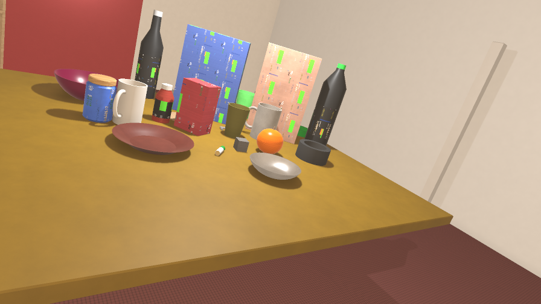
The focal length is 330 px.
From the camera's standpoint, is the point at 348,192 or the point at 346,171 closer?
the point at 348,192

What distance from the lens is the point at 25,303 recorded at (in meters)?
0.351

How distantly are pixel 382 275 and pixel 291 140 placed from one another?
115.6cm

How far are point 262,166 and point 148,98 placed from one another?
58.0 centimetres

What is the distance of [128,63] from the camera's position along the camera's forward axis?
2.660m

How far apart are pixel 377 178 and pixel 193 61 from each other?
0.724 meters

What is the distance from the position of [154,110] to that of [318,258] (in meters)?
1.286

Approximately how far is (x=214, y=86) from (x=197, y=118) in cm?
10.5

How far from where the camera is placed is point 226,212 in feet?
1.993

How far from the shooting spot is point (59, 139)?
69.1cm

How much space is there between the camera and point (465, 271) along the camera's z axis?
221.8cm

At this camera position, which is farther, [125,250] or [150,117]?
[150,117]

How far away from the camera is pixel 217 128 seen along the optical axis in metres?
1.103

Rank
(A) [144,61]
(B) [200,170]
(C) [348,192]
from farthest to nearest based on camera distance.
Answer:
(A) [144,61] → (C) [348,192] → (B) [200,170]

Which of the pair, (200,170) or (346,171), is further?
(346,171)

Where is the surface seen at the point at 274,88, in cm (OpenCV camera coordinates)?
(1.4, -22.0, 114.9)

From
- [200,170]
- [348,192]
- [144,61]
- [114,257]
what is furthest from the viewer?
[144,61]

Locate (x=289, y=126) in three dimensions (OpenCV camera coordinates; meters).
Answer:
(0.067, -0.089, 1.178)

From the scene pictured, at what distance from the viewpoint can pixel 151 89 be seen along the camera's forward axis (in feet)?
3.928

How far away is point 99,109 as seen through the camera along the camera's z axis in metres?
0.825

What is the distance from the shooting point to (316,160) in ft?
3.374

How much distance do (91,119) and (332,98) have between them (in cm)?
76.5

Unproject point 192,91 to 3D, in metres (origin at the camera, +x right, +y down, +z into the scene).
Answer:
(-0.221, -0.173, 0.946)
